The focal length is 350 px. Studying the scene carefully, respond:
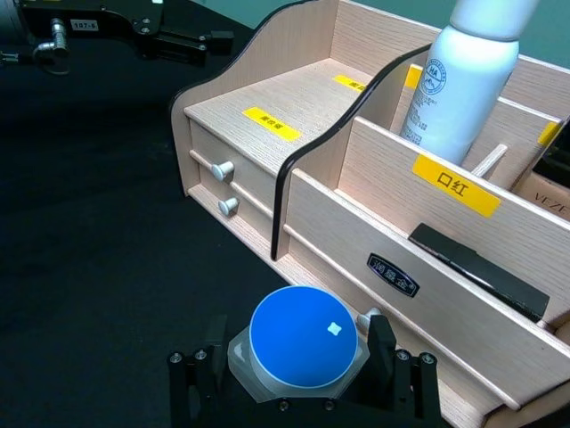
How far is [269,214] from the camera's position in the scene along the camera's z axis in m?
0.244

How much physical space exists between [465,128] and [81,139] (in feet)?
1.165

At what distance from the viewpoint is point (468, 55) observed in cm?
17.4

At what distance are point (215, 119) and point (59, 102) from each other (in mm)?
272

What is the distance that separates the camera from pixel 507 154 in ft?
0.740

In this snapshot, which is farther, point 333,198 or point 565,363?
point 333,198

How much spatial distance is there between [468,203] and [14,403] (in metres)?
0.275

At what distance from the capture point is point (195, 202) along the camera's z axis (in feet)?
1.015

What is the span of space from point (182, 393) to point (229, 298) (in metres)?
0.123

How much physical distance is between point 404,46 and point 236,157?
0.577 ft

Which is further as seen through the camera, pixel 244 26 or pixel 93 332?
pixel 244 26

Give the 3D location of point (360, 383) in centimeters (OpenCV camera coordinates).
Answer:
(4.7, 10.3, 21.3)

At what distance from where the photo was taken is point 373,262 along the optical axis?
0.624 ft

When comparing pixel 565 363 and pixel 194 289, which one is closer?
pixel 565 363

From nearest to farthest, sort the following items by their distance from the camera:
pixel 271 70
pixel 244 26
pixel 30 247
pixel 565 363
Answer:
pixel 565 363 → pixel 30 247 → pixel 271 70 → pixel 244 26

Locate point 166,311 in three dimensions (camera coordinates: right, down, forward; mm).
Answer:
(-78, 65, 234)

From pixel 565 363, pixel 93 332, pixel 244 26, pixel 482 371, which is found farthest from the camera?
pixel 244 26

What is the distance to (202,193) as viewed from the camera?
310 mm

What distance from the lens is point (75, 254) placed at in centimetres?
26.1

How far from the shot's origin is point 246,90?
0.948 feet

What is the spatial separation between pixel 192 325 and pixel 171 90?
33.5 cm

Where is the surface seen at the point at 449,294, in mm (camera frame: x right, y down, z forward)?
(79, 38, 164)

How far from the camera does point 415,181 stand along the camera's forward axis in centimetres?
21.4
